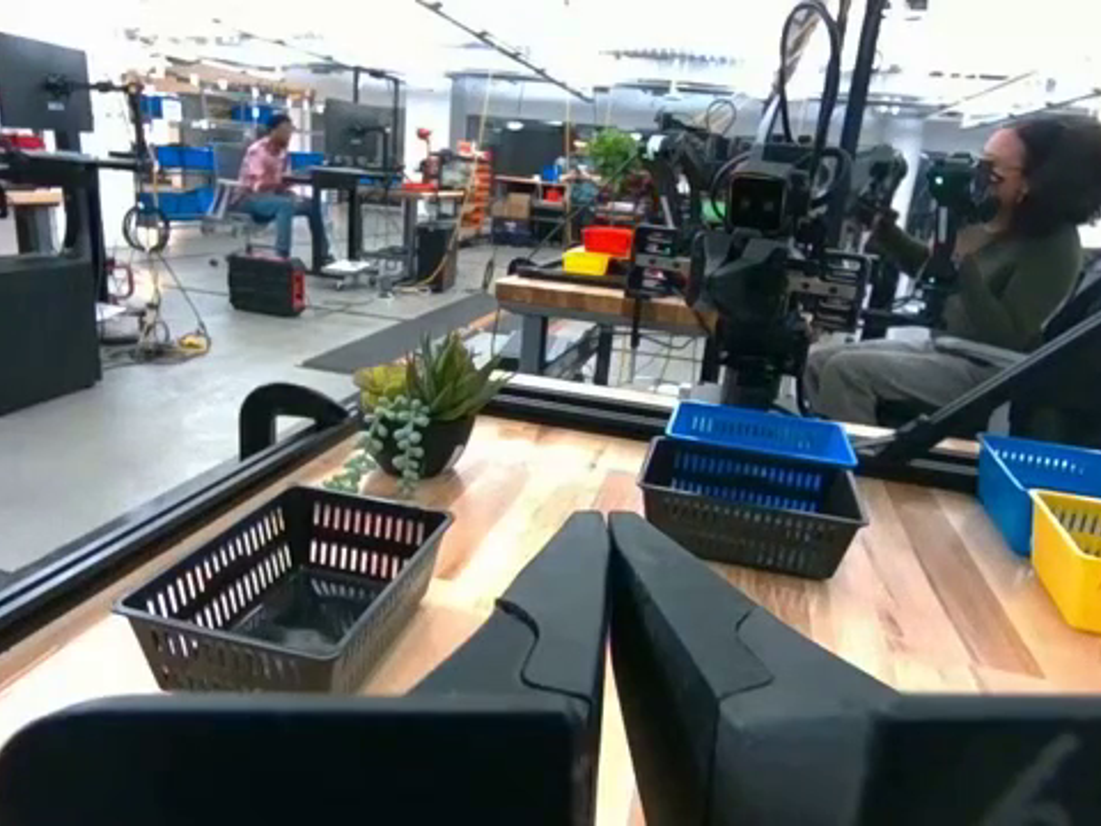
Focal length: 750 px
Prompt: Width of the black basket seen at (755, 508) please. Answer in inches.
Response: 5.6in

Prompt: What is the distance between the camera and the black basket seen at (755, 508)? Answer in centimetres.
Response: 49.2cm

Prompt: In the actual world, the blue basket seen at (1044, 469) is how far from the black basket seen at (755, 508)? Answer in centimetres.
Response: 34.6cm

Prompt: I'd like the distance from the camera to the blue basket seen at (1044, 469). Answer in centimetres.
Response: 65.6cm

